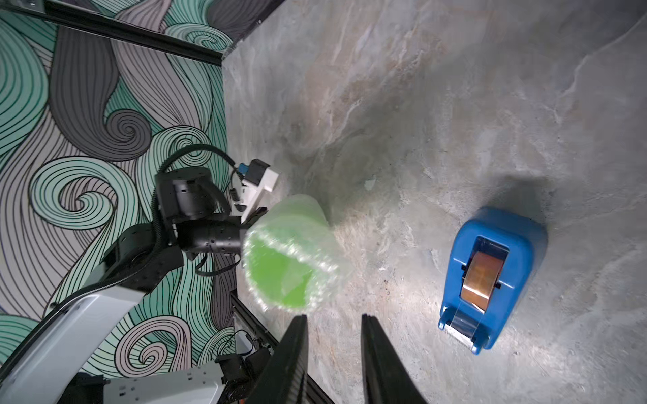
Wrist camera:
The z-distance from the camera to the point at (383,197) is 30.5 cm.
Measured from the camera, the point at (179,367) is 75.5 cm away.
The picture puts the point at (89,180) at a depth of 56.9 cm.
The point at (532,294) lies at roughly 20.2 cm from the camera.
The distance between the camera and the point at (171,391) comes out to 42.3 cm.
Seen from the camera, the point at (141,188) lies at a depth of 64.1 cm.
